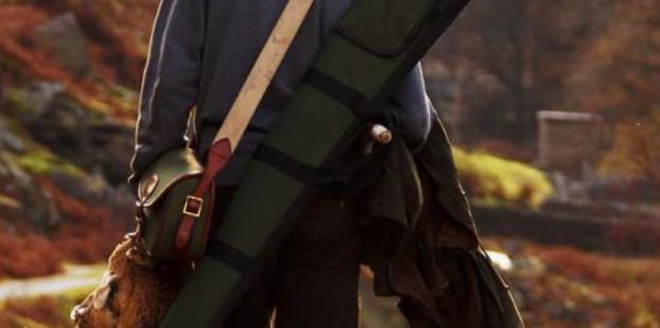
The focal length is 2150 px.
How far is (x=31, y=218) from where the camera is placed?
128 ft

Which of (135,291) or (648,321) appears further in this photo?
(648,321)

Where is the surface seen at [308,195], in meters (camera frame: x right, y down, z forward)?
(-0.06, 0.09, 6.40)

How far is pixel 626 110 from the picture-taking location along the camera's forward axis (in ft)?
197

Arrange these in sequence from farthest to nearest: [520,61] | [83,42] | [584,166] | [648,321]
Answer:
[520,61] → [584,166] → [83,42] → [648,321]

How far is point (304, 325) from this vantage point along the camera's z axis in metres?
6.52

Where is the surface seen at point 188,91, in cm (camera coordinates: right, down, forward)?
(-42, -21, 643)

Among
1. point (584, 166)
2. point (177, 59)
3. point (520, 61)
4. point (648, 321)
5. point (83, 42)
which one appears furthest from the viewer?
point (520, 61)

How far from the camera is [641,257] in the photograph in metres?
53.5

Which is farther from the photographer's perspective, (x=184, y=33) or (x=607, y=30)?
(x=607, y=30)

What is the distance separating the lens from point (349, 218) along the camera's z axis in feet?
21.6

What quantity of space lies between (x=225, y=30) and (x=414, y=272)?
0.97 meters

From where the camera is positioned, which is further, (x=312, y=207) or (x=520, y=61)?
(x=520, y=61)

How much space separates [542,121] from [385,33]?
60865 mm

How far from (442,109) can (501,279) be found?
235 ft

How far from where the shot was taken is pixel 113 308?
21.5ft

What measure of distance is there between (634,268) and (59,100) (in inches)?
602

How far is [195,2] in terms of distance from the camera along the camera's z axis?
6414 mm

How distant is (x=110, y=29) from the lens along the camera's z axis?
49.1 meters

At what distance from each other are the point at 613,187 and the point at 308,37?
5410 cm

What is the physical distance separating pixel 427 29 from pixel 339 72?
306mm

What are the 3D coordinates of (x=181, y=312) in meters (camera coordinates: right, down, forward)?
(-0.43, 0.44, 6.35)

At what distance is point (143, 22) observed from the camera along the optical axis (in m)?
50.8
